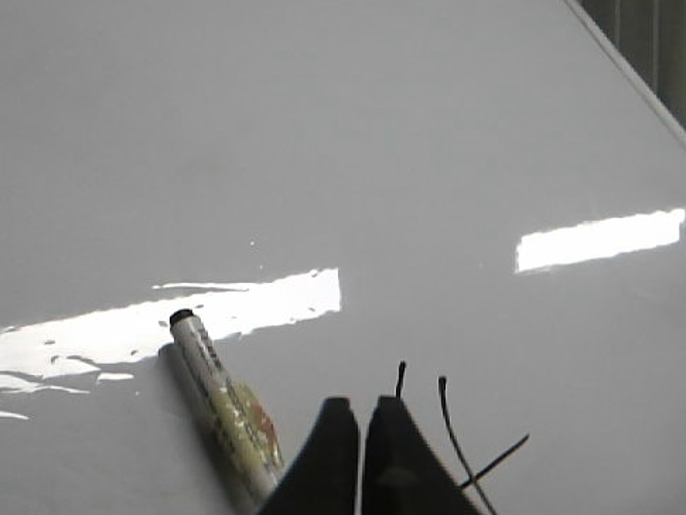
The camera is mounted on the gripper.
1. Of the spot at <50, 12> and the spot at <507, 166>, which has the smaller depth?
the spot at <50, 12>
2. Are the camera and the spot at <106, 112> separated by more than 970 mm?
no
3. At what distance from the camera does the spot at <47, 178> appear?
393 mm
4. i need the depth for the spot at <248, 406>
334 mm
